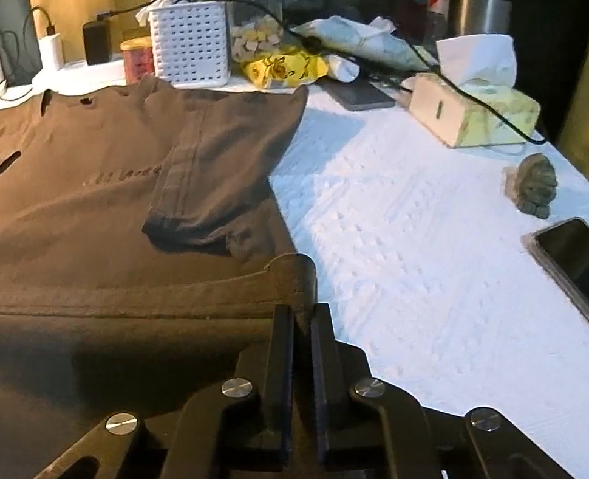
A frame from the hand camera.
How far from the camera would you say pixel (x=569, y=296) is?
Around 20.0cm.
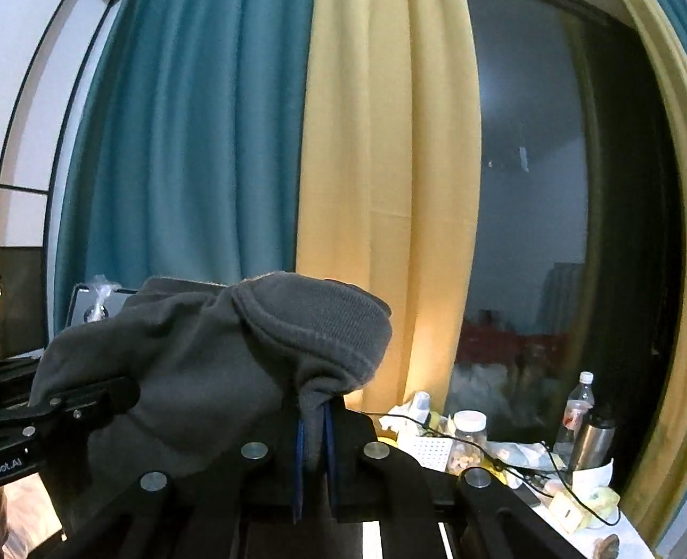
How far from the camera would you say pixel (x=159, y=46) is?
Around 55.9cm.
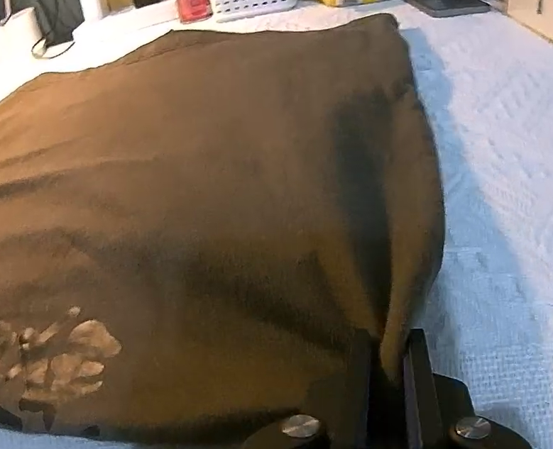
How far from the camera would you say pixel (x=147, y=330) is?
Around 16.2cm.
